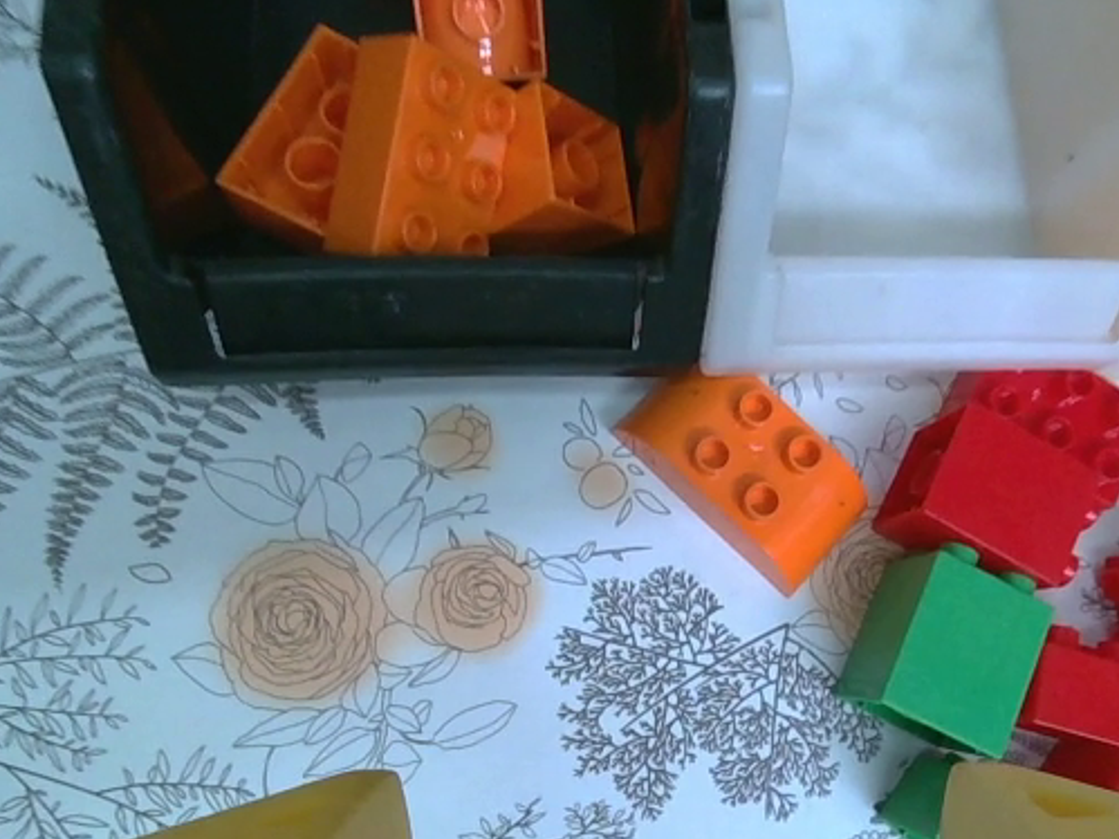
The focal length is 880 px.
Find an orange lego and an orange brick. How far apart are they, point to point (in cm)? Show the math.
Orange lego: at (720, 438), depth ≈ 20.9 cm
Orange brick: at (420, 171), depth ≈ 19.1 cm
Gap in the image plane ≈ 8.9 cm
Depth gap = 20.9 - 19.1 = 1.8 cm
Straight-line distance = sqrt(gap in the image plane^2 + depth gap^2) = sqrt(8.9^2 + 1.8^2) = 9.1 cm
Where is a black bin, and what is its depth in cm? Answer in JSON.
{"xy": [171, 41], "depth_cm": 17.8}
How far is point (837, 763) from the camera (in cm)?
22.2
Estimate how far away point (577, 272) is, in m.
0.187
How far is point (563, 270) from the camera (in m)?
0.187
